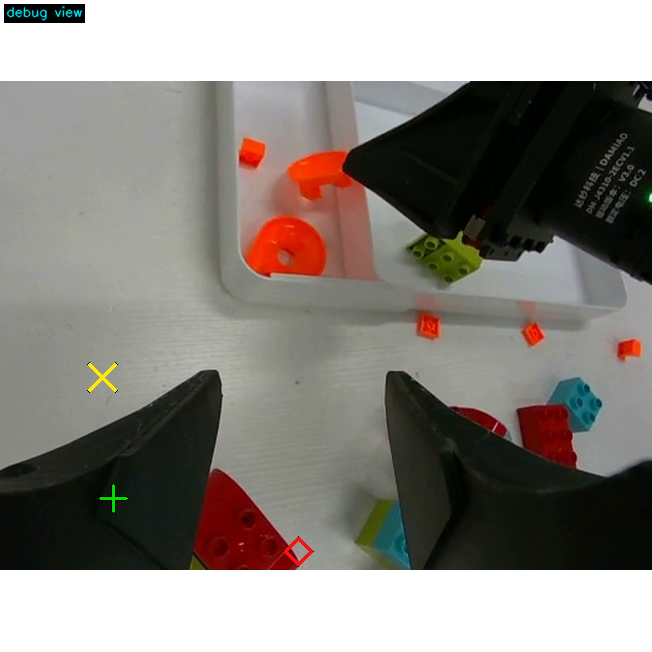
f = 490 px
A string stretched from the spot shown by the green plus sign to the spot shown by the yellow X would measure 207 millimeters.
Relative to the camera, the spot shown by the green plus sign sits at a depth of 73 millimeters.
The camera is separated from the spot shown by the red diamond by 278 millimeters.
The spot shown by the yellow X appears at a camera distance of 261 millimeters.
